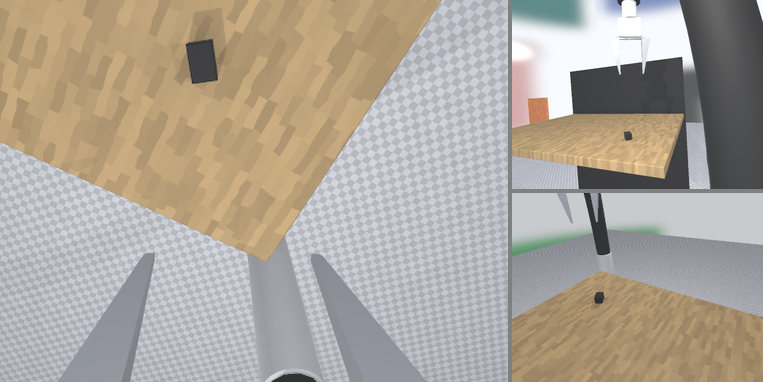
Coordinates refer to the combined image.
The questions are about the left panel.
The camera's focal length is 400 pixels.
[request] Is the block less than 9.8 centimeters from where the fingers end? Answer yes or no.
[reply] No.
